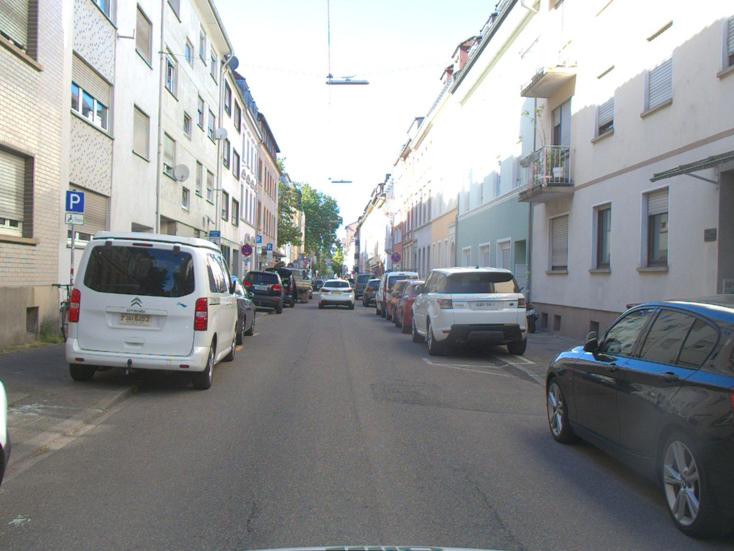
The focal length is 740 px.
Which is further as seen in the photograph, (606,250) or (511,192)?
(511,192)

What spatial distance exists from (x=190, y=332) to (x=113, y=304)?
1.03 m

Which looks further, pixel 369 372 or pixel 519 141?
pixel 519 141

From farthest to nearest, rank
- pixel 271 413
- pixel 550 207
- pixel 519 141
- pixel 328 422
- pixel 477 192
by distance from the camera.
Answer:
pixel 477 192 → pixel 519 141 → pixel 550 207 → pixel 271 413 → pixel 328 422

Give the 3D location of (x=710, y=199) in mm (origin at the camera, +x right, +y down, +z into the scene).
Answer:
(5637, -1182, 12329)

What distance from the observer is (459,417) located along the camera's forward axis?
8.30m

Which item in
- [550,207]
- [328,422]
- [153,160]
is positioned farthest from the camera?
[153,160]

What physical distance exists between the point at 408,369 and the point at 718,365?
25.8ft

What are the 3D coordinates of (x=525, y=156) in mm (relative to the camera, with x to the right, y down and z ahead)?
(4442, -3190, 20983)

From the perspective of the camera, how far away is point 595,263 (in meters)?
17.7

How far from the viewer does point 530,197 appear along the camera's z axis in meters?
21.1

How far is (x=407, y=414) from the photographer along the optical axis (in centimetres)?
827

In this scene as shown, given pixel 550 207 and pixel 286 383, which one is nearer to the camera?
pixel 286 383

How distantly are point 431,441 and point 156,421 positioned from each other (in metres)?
2.97

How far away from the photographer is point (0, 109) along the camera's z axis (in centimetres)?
1206

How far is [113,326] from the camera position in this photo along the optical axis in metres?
9.42

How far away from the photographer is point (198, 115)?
31.5 metres

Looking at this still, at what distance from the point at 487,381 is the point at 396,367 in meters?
1.87

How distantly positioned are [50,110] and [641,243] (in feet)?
39.2

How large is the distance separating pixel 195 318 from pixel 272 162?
2387 inches

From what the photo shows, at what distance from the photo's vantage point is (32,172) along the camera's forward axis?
1358 cm

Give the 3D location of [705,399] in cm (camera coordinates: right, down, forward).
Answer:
(209, 73, 465)

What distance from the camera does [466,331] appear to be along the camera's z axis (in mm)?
14404
